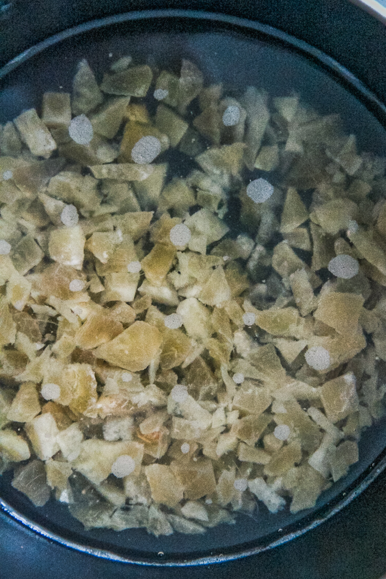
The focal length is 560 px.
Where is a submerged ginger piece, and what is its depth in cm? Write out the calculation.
Position in the image: (132, 347)
Endpoints: (97, 357), (160, 336)
Apparent size = √((160 - 97)² + (357 - 336)²) = 66 px
Real size ≈ 2.3 cm
Depth = focal length × real size / apparent size = 560 × 2.3 / 66 = 19.5 cm
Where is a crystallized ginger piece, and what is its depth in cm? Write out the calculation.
Position in the image: (339, 311)
Endpoints: (318, 305), (359, 316)
Apparent size = √((359 - 318)² + (316 - 305)²) = 42 px
Real size ≈ 1.5 cm
Depth = focal length × real size / apparent size = 560 × 1.5 / 42 = 20.0 cm
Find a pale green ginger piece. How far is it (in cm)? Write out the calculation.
Position in the image: (255, 122)
Endpoints: (252, 170), (256, 89)
Apparent size = √((256 - 252)² + (170 - 89)²) = 81 px
Real size ≈ 2.8 cm
Depth = focal length × real size / apparent size = 560 × 2.8 / 81 = 19.4 cm
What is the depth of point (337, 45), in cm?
18.9
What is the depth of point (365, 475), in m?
0.223
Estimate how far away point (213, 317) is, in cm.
19.9
